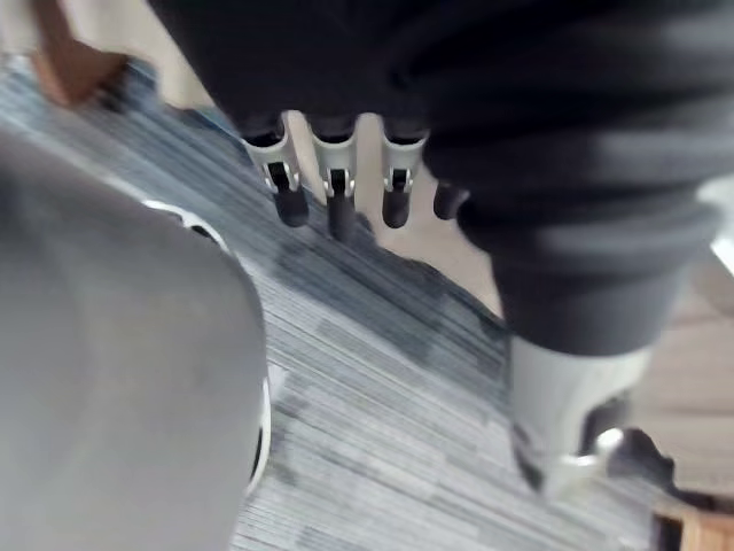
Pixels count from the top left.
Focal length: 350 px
i need the depth for the spot at pixel (255, 226)
Reply in plain English.
The image puts the spot at pixel (255, 226) at a depth of 23.2 inches.
i need the depth for the spot at pixel (255, 321)
Reply in plain English.
The image puts the spot at pixel (255, 321) at a depth of 6.2 inches.
i need the depth for the spot at pixel (8, 490)
Reply in plain English.
The image puts the spot at pixel (8, 490) at a depth of 3.4 inches.
i need the depth for the spot at pixel (198, 514)
Reply in plain English.
The image puts the spot at pixel (198, 514) at a depth of 4.7 inches.
i need the depth for the spot at pixel (190, 358)
Reply in plain English.
The image puts the spot at pixel (190, 358) at a depth of 5.0 inches.
i need the depth for the spot at pixel (236, 84)
Reply in plain English.
The image puts the spot at pixel (236, 84) at a depth of 3.0 inches.
The spot at pixel (625, 331) is how far from the camera? Reply in plain English.
The depth of the spot at pixel (625, 331) is 2.5 inches.
